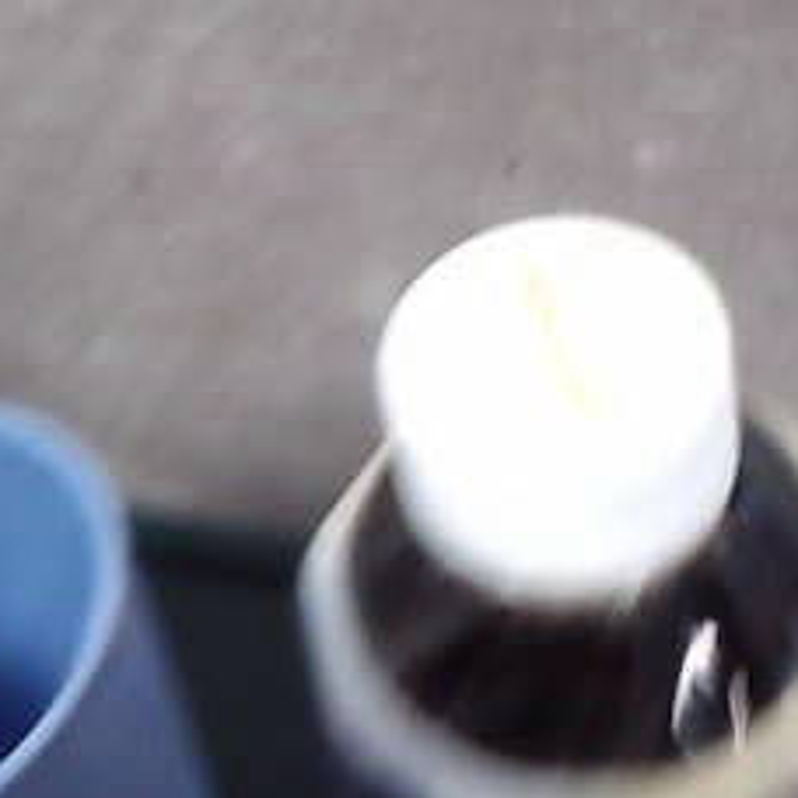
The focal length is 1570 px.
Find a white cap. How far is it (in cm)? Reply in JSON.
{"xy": [561, 358], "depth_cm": 13.4}
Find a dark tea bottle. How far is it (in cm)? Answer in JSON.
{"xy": [600, 603], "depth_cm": 13.9}
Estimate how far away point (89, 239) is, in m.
0.445
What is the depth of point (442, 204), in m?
0.435
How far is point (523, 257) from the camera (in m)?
0.139
